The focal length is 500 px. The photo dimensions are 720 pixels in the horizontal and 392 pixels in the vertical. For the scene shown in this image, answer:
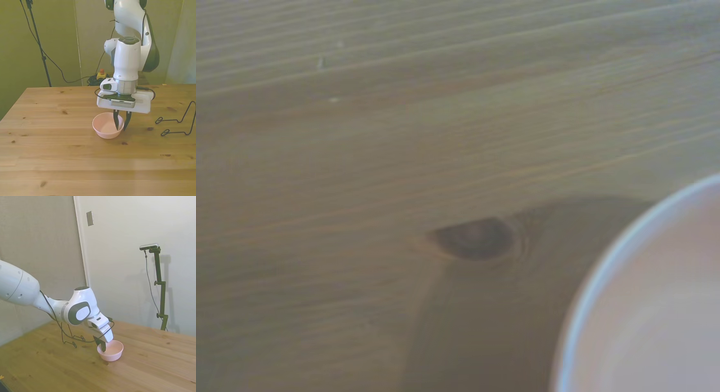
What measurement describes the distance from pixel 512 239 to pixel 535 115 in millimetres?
46

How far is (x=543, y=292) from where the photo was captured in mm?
165

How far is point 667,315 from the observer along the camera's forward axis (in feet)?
0.516

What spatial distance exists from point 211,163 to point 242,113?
0.80 inches

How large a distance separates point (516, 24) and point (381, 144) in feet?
0.221

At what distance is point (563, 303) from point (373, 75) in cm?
10.3

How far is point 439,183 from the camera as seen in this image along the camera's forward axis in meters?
0.172

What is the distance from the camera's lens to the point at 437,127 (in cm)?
17.7

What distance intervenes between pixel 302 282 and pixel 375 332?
29mm

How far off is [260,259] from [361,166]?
4.4cm

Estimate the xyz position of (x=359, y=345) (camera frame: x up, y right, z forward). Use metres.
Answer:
(-0.046, -0.031, 0.159)

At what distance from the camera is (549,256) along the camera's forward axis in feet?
0.550

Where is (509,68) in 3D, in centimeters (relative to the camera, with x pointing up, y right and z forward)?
(4.8, 1.9, 18.3)

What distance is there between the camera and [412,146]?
0.575 feet

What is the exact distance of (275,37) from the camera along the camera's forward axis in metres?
0.184

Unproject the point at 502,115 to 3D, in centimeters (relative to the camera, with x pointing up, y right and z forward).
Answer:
(3.0, 1.6, 17.9)

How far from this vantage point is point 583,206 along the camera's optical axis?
0.172 metres

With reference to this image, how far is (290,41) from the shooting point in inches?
7.21
